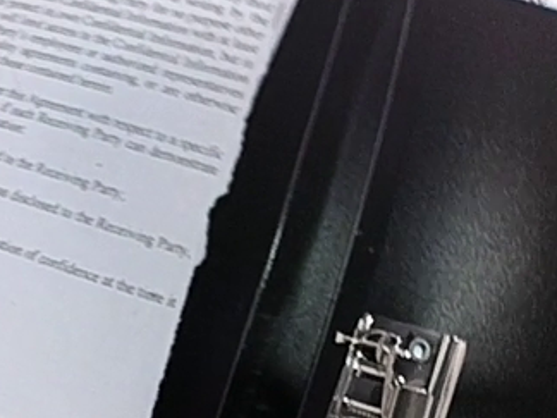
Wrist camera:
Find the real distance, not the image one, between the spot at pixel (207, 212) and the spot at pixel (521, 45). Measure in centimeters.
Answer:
11.3 centimeters
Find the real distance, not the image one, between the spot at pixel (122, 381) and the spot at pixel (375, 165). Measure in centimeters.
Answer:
8.9 centimeters
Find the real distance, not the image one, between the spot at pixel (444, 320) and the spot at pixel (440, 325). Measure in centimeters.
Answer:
0.2 centimeters
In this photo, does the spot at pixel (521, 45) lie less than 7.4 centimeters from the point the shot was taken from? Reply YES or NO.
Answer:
NO
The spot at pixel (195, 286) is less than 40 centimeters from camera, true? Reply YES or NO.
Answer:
YES
